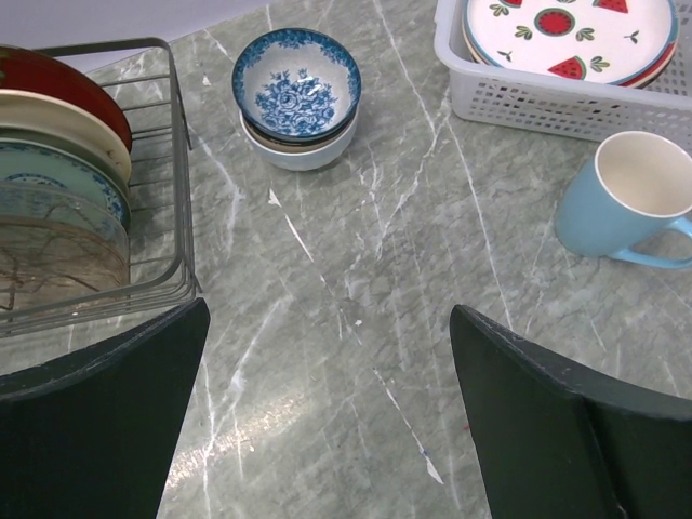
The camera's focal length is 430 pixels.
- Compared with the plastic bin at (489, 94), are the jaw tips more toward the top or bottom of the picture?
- The jaw tips are nearer the bottom of the picture than the plastic bin at (489, 94).
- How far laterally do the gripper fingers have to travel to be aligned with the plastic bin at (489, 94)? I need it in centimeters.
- Maybe 14.6 cm right.
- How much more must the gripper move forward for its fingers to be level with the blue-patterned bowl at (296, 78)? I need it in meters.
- Roughly 0.343 m.
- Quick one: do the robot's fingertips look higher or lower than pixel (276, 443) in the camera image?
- In the camera image, the robot's fingertips appear higher than pixel (276, 443).
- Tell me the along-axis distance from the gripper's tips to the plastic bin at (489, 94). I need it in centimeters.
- 31.7 cm in the pointing direction.
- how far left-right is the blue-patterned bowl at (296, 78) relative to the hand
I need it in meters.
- For the blue-patterned bowl at (296, 78): 0.048 m left.
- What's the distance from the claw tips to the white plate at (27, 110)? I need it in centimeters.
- The gap is 33.7 cm.
